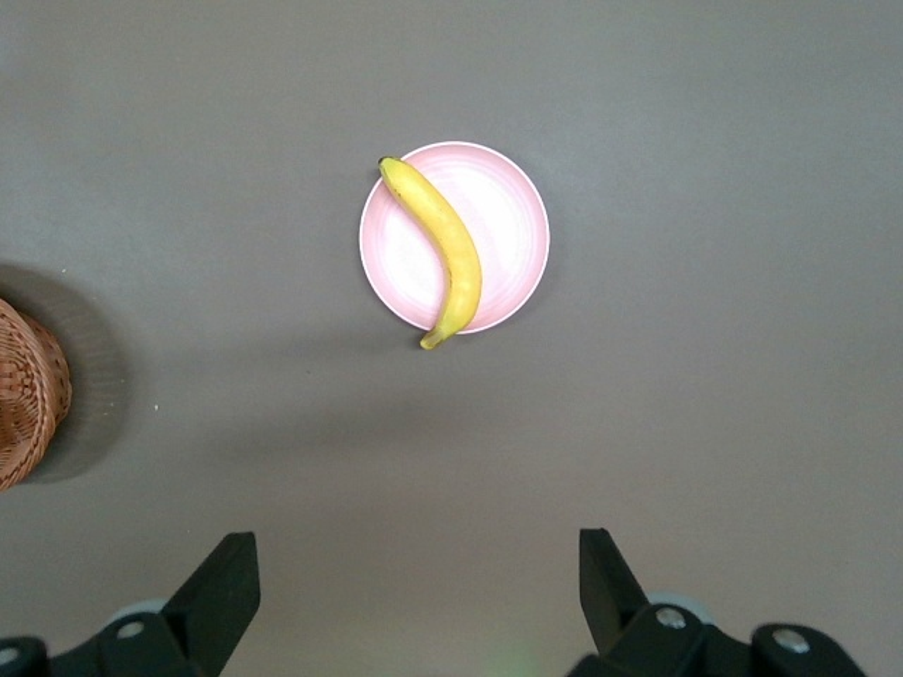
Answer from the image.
- alignment offset from the tool axis to the banana: left by 2.7 cm, up by 16.2 cm
- TCP to the banana along tool axis: 38.4 cm
